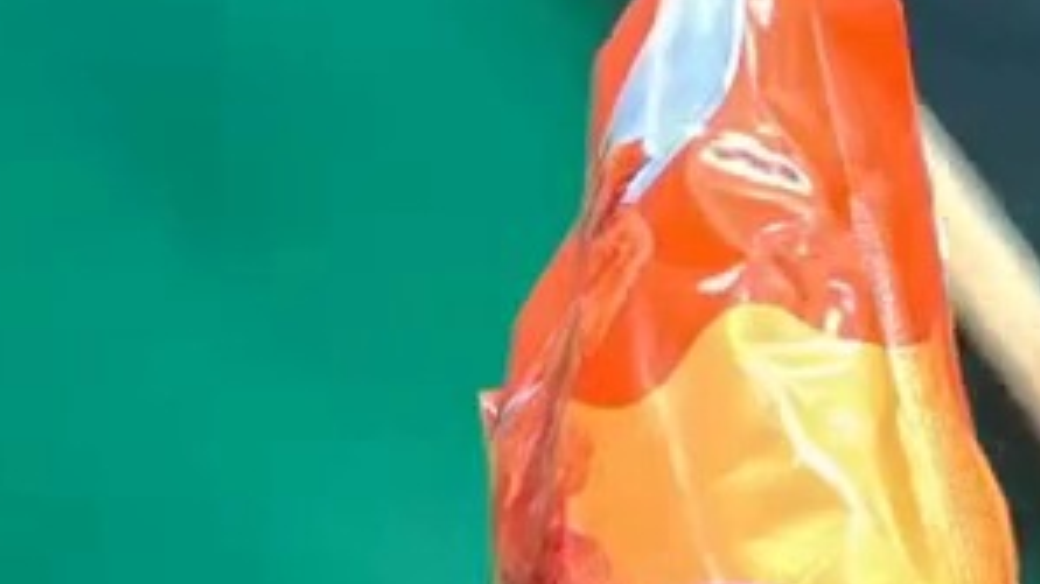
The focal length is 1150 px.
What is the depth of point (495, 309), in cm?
31.0
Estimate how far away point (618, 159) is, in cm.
9.2
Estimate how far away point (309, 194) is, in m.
0.316
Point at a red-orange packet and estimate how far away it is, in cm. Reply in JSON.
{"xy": [758, 571], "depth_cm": 7.6}
